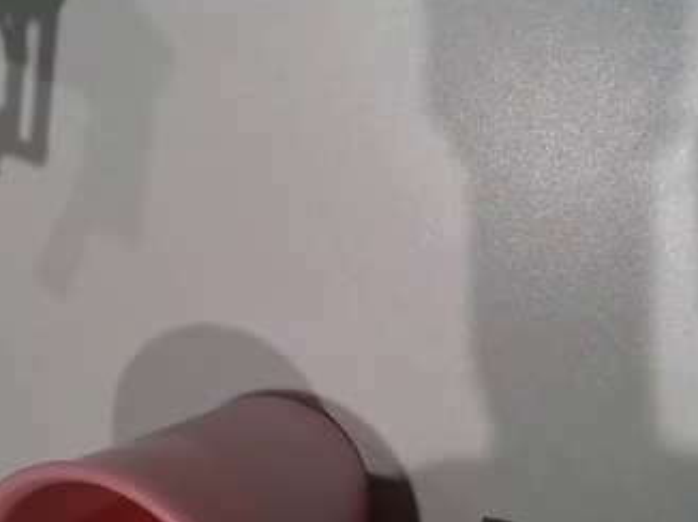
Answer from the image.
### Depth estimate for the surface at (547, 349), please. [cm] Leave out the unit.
19.3

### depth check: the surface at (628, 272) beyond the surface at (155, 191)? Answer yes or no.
No.

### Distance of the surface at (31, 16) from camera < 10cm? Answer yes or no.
No.

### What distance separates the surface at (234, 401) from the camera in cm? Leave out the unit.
21.9

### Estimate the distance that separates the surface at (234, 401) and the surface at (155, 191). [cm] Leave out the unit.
6.0

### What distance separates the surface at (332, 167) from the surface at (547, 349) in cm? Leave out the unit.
6.5

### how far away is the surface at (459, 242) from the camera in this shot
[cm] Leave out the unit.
19.8

